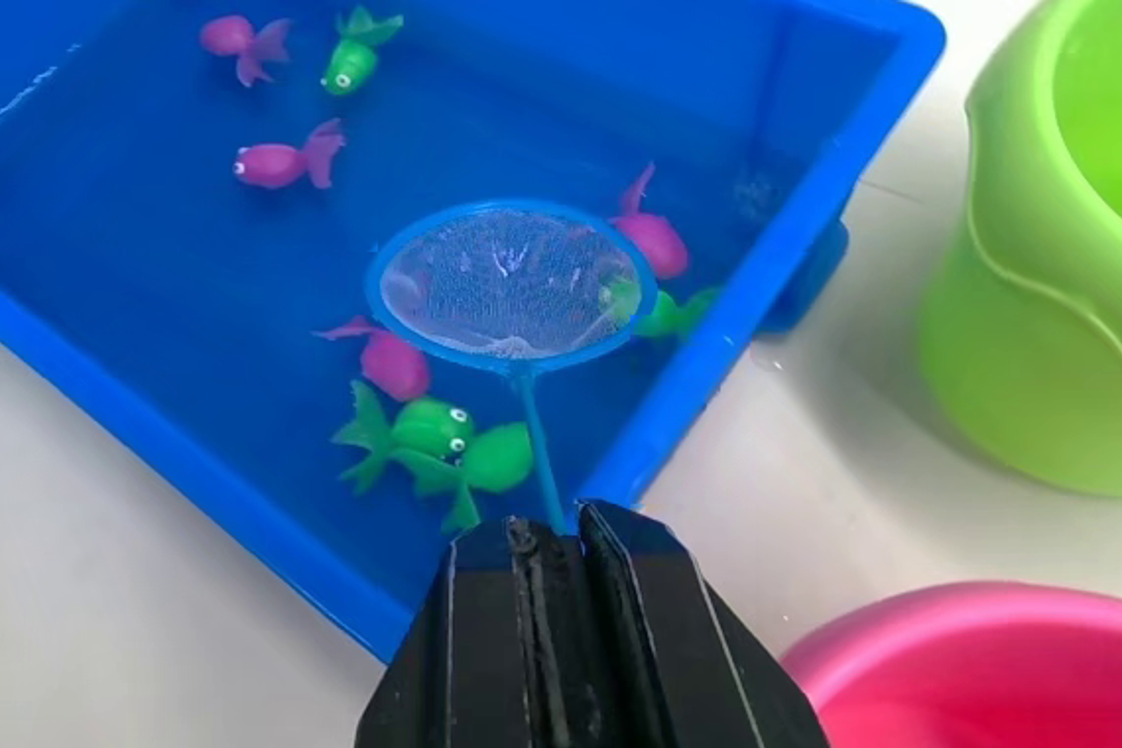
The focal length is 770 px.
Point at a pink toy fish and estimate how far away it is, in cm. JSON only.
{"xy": [231, 34], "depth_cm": 28.6}
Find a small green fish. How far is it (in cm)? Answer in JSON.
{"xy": [353, 60], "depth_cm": 27.4}
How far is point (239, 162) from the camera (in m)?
0.266
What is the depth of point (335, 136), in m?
0.272
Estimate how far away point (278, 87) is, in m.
0.284
